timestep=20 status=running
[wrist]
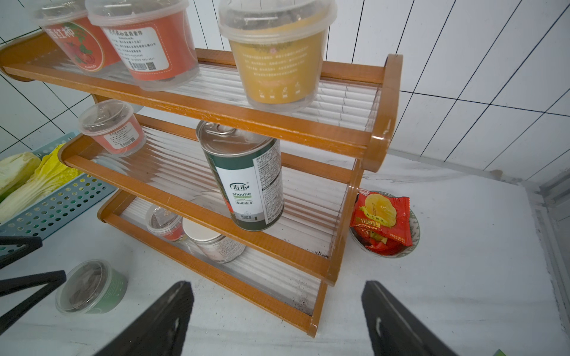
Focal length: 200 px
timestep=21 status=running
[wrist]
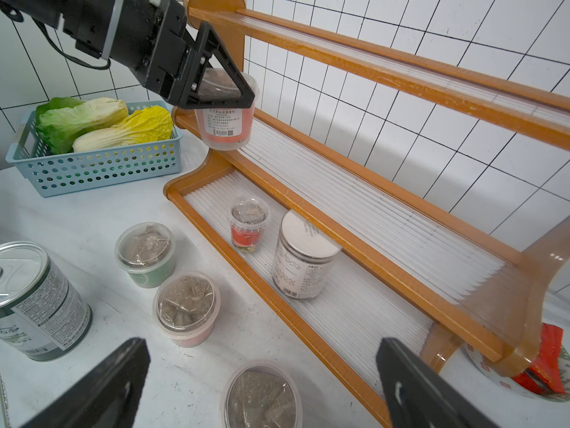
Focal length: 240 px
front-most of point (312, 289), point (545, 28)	Point (312, 289).
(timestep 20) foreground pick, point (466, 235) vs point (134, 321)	Point (134, 321).
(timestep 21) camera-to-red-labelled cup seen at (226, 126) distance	28.4 centimeters.
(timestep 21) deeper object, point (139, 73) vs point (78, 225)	Point (78, 225).
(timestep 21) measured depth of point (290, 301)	37.4 centimeters.
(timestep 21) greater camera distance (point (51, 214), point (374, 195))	Point (51, 214).
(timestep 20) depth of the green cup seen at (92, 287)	32.4 centimeters.
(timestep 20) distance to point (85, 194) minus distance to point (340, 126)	33.0 centimeters.
